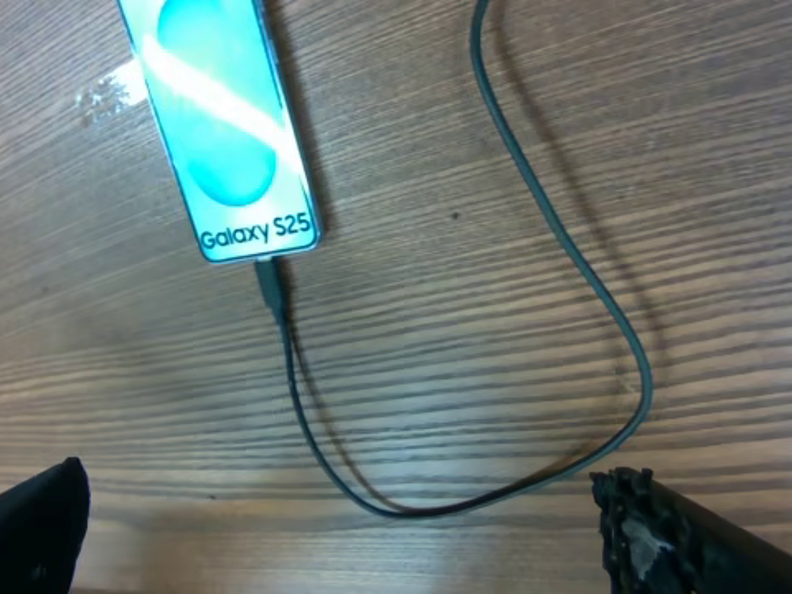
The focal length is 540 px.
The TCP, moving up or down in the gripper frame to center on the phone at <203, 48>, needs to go 7.3cm up.
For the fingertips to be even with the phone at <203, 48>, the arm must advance 18.4cm.
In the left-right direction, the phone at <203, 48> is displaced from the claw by 6.3cm to the left.
